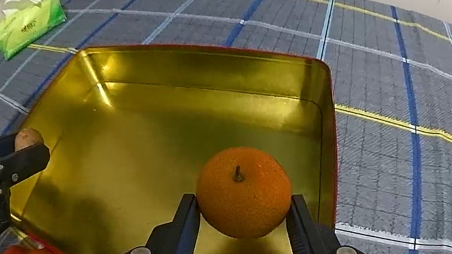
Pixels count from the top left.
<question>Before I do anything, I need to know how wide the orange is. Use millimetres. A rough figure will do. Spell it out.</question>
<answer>forty millimetres</answer>
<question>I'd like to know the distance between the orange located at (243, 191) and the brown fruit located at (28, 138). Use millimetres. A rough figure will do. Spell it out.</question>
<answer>one hundred fifty-one millimetres</answer>
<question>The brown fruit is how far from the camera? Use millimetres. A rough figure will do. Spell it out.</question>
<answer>one hundred forty-two millimetres</answer>
